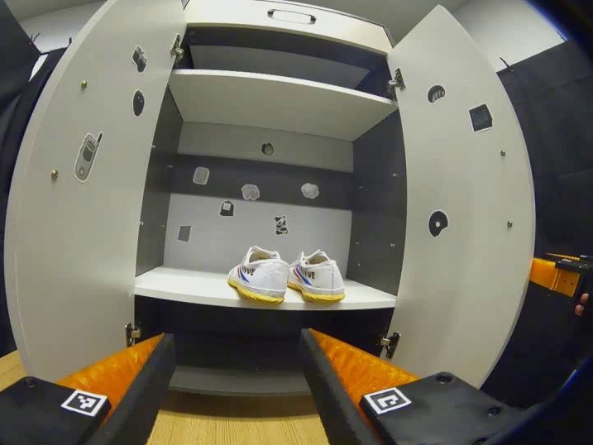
### Find the distance between the shoe cabinet near (279, 100) and the camera.
53.7 centimetres

### Estimate the distance that separates the shoe cabinet near (279, 100) and point (328, 217).
37.2 centimetres

### Please compute the straight-line distance between point (270, 123) and point (394, 100).
33.9 centimetres

### Depth of point (270, 123) from the viewer?
67.0 centimetres

### What's the depth of point (332, 193) in this frame?
73.6 centimetres

### Of point (328, 217) and point (394, 100), is the latter farther from the camera? Write 1 for yes and 0 for no.
0

### For the log: distance between point (221, 151) and point (185, 382)?
63.8 centimetres

### Compared to point (185, 382), how much farther from the lens is point (221, 151)?
27.2 centimetres

